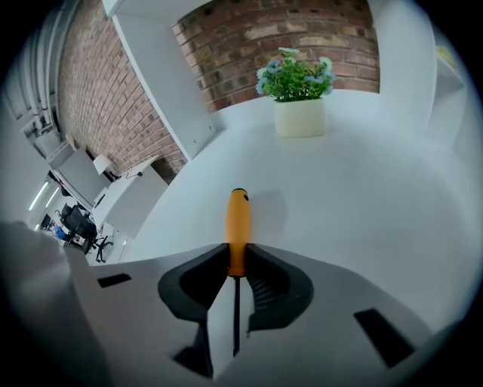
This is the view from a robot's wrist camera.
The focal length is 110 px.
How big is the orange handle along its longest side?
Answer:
Roughly 9.5 cm at its longest.
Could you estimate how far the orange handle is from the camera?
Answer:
That's 11.4 cm.
